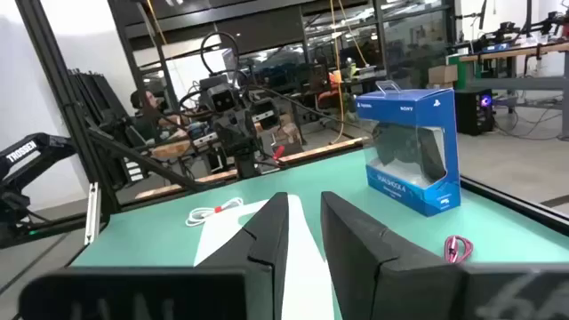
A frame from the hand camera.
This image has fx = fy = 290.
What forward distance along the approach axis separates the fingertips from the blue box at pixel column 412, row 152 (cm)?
33.9 cm

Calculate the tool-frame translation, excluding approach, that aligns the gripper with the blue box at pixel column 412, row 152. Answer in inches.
Right: 7.7 in, down: 3.8 in

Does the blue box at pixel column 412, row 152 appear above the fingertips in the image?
Yes

